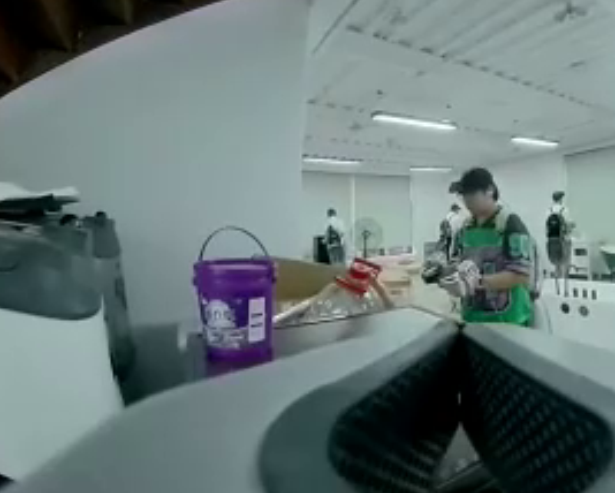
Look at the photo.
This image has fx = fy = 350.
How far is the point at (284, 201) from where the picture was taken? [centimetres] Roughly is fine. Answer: 192
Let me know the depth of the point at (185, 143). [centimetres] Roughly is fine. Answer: 167
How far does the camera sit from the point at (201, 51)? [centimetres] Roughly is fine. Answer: 160
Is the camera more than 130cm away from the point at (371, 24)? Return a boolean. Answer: true
